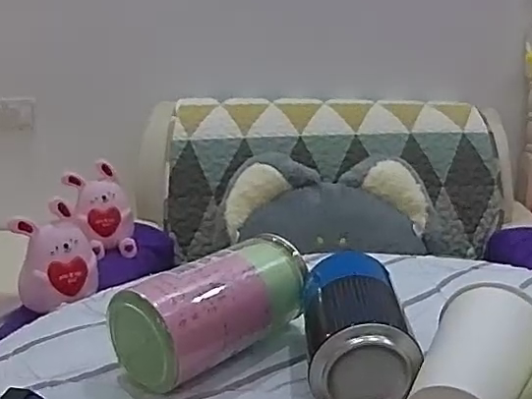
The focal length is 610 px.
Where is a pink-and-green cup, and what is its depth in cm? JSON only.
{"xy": [206, 313], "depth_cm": 35.5}
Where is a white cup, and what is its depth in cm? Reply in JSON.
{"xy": [479, 372], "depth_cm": 28.3}
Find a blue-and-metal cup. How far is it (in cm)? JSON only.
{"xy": [359, 343], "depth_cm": 31.9}
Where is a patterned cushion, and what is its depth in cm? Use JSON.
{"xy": [334, 171], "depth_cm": 114.8}
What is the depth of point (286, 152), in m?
1.161
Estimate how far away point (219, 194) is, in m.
1.146
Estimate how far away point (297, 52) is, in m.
1.288
